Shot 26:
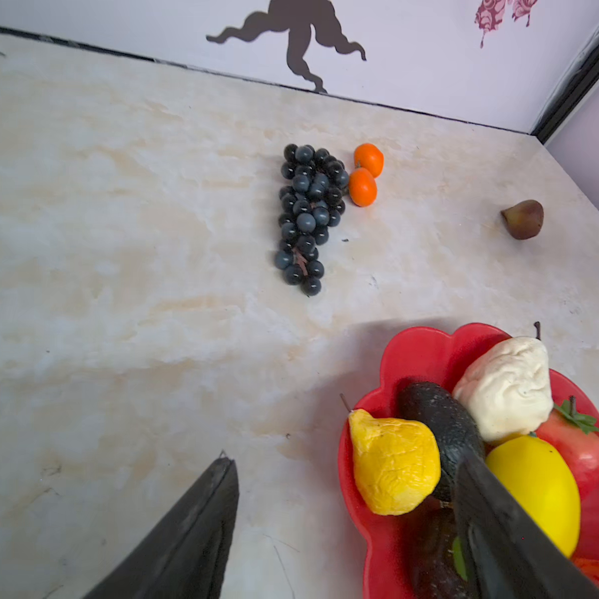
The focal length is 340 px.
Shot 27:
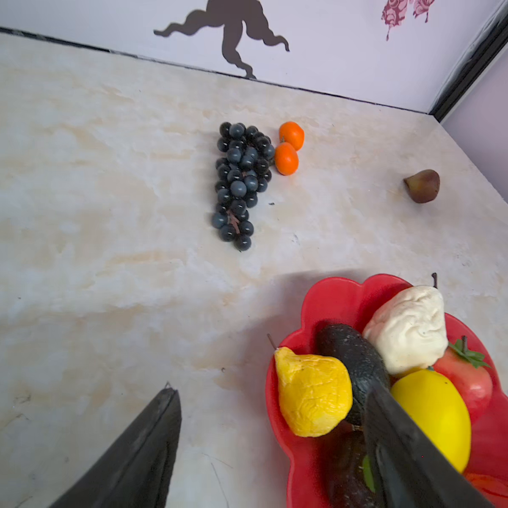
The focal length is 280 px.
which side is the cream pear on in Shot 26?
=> right
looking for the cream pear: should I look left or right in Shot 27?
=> right
